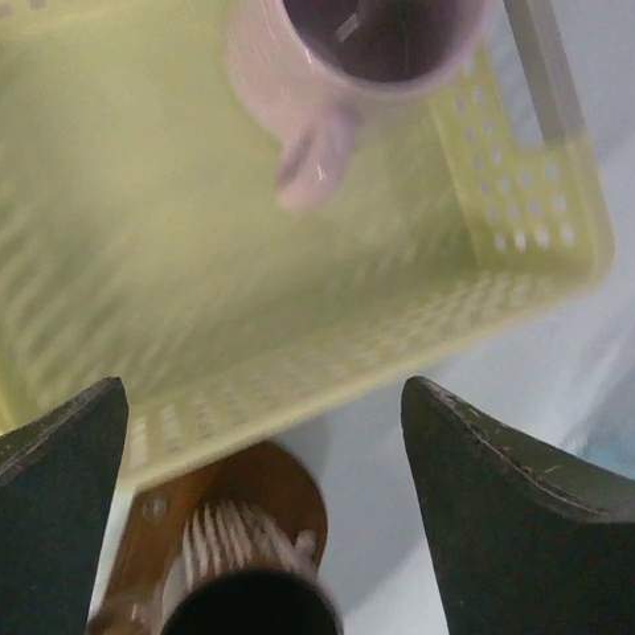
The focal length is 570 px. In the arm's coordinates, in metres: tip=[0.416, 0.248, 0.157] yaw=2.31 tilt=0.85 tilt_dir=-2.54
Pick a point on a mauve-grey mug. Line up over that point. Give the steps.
Mauve-grey mug: pixel (360, 53)
Where the gripper would land: (216, 339)
Error right in the picture: about 0.074 m
Error up in the picture: about 0.149 m
Picture right, in the arm's axes = (cos(yaw), sin(yaw)) = (cos(2.31), sin(2.31)) = (-0.674, 0.739)
Picture up, in the arm's axes = (-sin(yaw), cos(yaw)) = (-0.739, -0.674)
Move = error right * picture right + error up * picture up = 0.074 * (-0.674, 0.739) + 0.149 * (-0.739, -0.674) = (-0.160, -0.046) m
Target = tip + move = (0.416, 0.248) + (-0.160, -0.046) = (0.256, 0.202) m
Distance to move = sqrt((-0.160)^2 + (-0.046)^2) = 0.166 m
Lined up before the move (within 0.02 m)? 0.166 >= 0.02, so no
